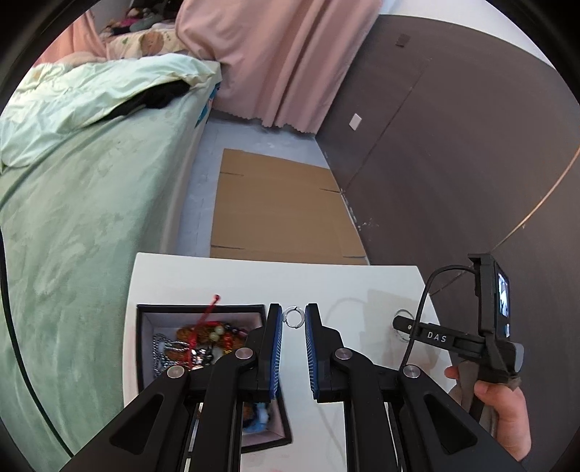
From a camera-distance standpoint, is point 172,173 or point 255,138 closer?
point 172,173

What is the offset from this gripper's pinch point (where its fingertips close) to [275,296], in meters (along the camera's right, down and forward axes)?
(-0.018, 0.014, 0.118)

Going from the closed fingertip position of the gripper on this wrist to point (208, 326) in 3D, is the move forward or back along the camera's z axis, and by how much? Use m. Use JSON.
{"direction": "forward", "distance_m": 0.045}

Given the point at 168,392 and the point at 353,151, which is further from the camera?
the point at 353,151

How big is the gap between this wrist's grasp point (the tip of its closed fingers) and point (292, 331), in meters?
0.112

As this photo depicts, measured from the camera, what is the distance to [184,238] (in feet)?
2.430

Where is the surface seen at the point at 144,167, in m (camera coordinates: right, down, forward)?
(-0.249, -0.144, 0.296)

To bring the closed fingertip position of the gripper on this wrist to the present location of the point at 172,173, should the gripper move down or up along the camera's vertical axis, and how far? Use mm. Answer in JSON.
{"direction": "up", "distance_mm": 200}

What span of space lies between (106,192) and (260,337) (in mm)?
326

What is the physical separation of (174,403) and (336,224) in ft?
3.470

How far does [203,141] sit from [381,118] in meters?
0.984

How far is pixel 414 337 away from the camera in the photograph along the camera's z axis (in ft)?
0.640

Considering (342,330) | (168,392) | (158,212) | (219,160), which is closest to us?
(168,392)

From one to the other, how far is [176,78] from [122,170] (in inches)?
14.91

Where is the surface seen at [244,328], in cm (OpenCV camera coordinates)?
(-4.1, 6.6, 18.4)

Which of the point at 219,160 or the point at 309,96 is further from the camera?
the point at 309,96

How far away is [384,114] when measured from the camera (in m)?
0.887

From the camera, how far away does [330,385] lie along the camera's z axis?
0.063 meters

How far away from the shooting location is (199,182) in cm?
91.9

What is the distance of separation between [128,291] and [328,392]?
0.773 ft

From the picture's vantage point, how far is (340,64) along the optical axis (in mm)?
1032

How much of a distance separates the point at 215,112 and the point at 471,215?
1.617 meters

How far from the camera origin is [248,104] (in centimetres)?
123.2

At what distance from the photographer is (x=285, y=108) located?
4.179 feet

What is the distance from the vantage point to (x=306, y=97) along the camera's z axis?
1.229 metres

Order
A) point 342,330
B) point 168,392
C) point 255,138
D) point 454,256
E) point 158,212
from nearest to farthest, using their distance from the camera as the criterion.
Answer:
point 168,392
point 342,330
point 158,212
point 454,256
point 255,138

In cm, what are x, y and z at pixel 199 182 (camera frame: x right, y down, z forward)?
(-42.0, -32.0, 91.9)
